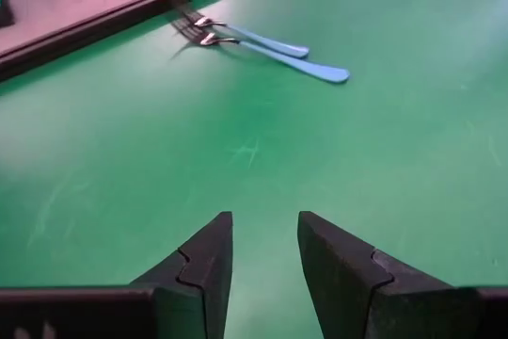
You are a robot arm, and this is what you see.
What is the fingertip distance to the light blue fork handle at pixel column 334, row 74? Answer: Approximately 22.1 cm.
